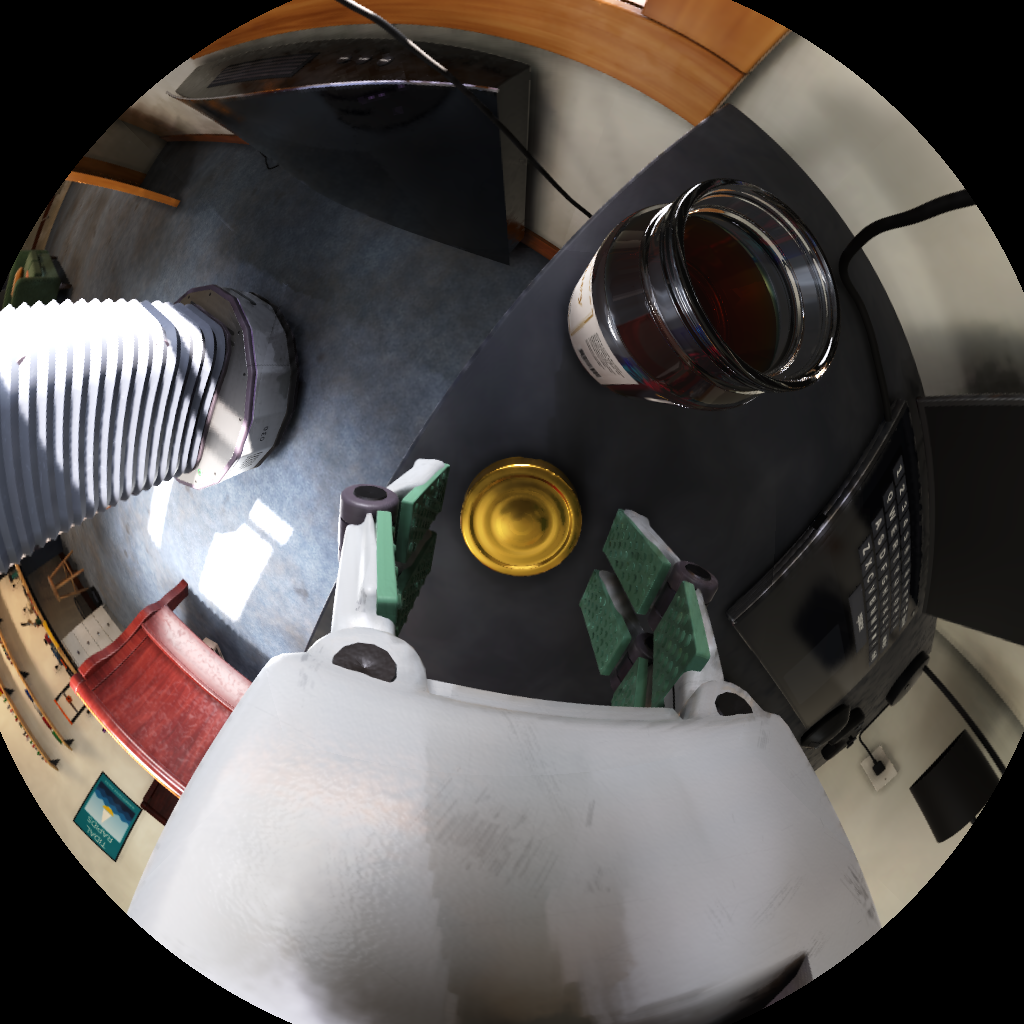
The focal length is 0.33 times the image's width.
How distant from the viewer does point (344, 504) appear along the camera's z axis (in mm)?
76

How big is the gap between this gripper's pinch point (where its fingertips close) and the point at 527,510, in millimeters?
32

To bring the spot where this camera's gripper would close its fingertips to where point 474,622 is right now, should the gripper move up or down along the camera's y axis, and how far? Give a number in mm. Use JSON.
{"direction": "down", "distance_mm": 49}

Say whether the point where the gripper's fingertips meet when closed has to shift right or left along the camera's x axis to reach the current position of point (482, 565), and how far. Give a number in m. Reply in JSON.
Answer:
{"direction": "left", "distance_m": 0.020}

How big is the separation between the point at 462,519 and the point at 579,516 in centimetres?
5.4

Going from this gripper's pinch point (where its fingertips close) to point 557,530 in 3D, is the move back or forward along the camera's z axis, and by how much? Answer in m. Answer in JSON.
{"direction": "forward", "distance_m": 0.030}

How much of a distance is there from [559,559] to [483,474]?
5.5 centimetres

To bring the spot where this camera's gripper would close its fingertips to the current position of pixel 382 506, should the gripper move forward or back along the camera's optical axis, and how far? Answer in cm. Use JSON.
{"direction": "back", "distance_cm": 5.0}

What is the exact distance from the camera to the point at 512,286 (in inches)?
28.98

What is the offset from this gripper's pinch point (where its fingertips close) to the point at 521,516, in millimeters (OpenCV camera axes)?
(1, -15, 27)

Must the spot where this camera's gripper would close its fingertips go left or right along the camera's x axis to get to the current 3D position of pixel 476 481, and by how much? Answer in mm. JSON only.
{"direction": "left", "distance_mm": 20}

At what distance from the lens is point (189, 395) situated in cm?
48.2

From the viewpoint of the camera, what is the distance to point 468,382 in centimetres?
14.6

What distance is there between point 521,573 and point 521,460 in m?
0.056

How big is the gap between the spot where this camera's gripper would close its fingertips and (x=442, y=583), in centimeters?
7.5

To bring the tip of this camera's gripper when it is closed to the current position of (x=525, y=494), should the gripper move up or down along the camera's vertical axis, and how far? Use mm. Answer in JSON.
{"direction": "up", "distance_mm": 25}

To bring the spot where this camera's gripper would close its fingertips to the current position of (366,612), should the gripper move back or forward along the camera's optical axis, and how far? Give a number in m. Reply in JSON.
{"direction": "back", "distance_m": 0.078}

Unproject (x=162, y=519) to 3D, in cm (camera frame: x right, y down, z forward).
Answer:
(-171.8, 3.7, 100.6)

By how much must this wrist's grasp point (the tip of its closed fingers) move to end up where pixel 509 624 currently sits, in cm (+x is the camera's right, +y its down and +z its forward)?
(-0.5, 5.0, 6.7)

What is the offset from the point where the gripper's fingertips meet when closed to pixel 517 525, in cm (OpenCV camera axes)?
(-0.1, -1.1, 2.8)
